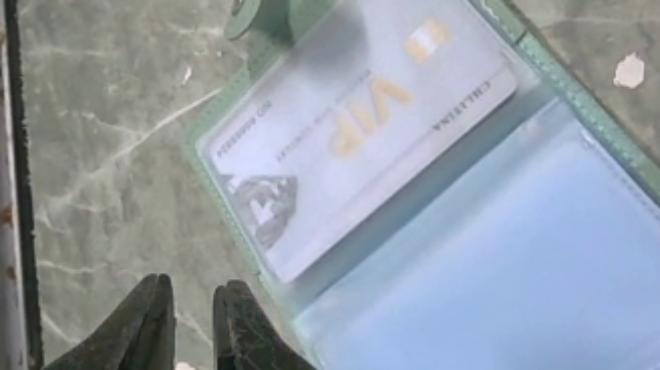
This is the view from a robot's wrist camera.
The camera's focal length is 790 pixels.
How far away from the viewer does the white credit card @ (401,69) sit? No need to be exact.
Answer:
8 inches.
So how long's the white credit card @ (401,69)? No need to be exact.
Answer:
4 inches.
